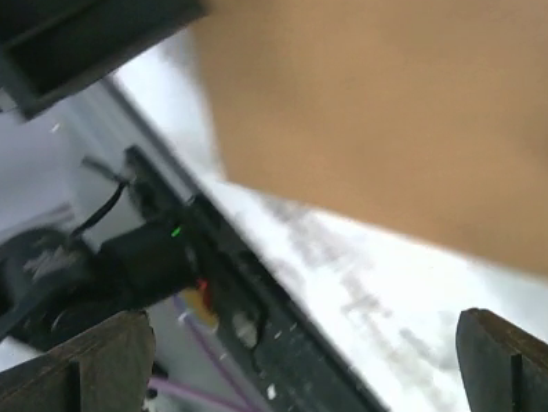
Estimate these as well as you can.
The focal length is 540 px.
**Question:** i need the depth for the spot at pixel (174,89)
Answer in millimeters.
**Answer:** 382 mm

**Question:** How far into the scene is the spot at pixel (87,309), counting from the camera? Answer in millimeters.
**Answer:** 382 mm

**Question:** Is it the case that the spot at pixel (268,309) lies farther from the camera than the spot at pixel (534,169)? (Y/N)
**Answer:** Y

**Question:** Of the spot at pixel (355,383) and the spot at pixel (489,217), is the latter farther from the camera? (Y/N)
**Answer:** N

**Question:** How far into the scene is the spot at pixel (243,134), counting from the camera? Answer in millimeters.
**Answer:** 330 mm

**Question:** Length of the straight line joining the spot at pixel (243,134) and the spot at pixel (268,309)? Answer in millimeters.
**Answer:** 136 mm

